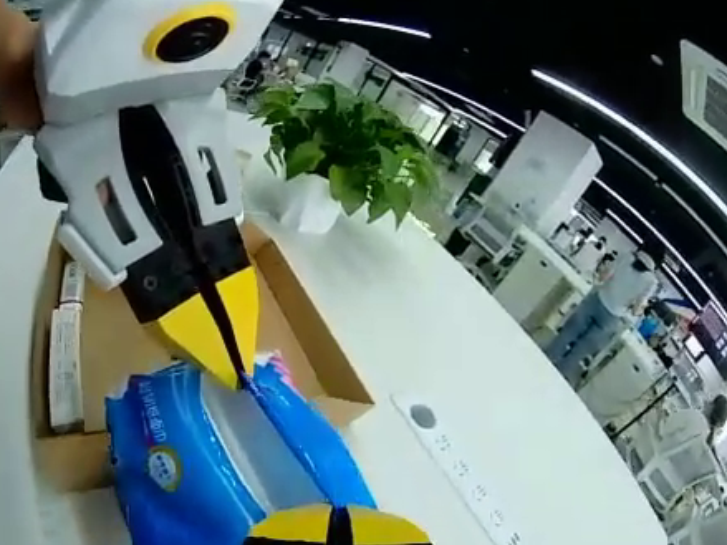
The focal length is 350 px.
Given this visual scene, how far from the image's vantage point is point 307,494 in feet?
0.360

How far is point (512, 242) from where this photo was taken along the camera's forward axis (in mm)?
3013

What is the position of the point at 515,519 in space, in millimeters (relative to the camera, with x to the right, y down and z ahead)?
(211, 310, 343)

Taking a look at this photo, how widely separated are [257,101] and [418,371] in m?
0.569

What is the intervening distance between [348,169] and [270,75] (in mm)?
5690

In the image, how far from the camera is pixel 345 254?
0.711 meters

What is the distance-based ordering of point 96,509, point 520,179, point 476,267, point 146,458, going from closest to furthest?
1. point 146,458
2. point 96,509
3. point 476,267
4. point 520,179

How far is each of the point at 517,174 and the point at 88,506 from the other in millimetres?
5598

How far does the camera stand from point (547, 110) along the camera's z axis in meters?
4.603

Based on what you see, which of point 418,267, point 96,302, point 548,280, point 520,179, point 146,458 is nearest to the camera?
point 146,458

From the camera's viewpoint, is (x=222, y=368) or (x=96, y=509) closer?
(x=222, y=368)

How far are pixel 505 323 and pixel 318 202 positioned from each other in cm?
56.6

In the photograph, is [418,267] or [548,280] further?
[548,280]

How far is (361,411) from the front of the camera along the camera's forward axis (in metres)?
0.333

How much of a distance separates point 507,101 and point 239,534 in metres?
6.350

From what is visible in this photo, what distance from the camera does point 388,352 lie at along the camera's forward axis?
510 mm

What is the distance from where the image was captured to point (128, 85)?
80mm

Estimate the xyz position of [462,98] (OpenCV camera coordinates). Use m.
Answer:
(1.766, -3.173, 5.543)

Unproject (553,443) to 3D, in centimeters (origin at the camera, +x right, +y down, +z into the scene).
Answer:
(36.9, 30.0, 53.2)

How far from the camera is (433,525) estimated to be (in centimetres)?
29.2

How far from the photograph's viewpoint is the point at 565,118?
446.4 cm

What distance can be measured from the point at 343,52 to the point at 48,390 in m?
6.990

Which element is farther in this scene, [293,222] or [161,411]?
[293,222]
